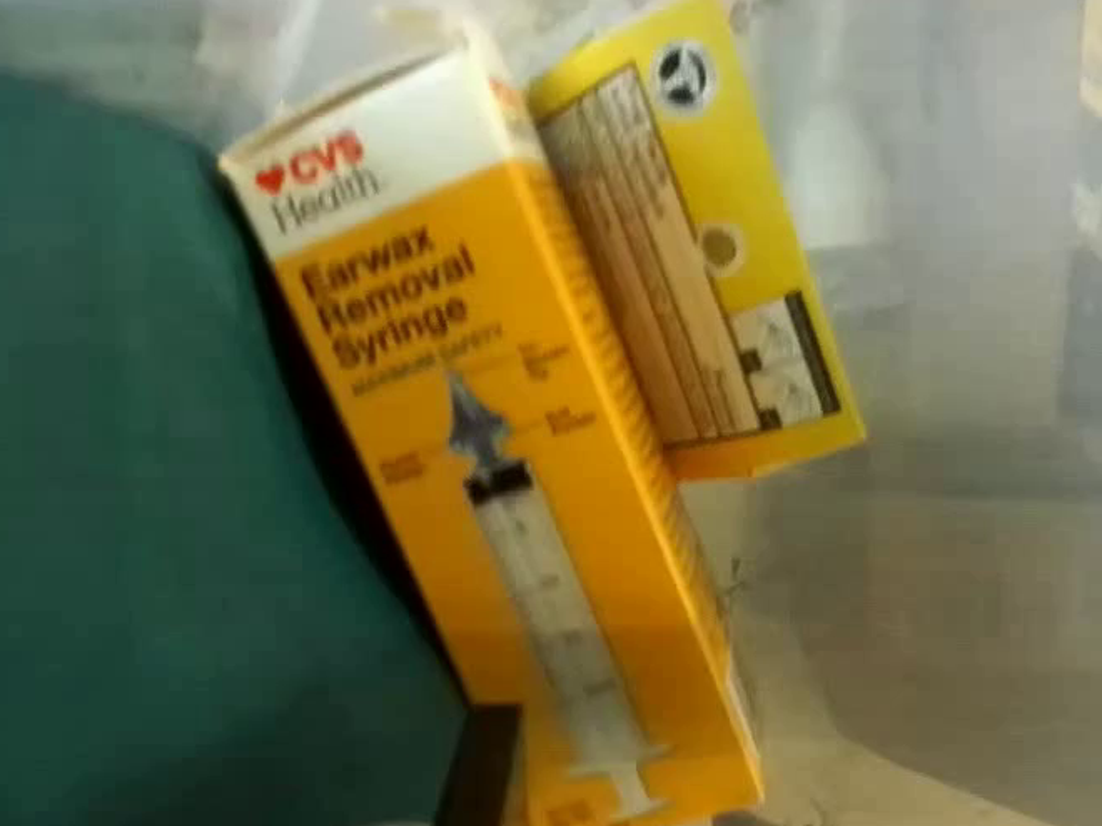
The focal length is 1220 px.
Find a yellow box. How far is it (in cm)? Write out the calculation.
Position in the image: (396, 186)
Edges: (350, 87), (689, 819)
Span in pixels = √((689 − 350)² + (819 − 87)²) = 807 px
Real span ≈ 13.2 cm
Distance = focal length × real span ÷ span in pixels = 1220 × 13.2 ÷ 807 = 20.0 cm
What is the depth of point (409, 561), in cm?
20.8
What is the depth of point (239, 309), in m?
0.185
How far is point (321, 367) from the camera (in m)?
0.201
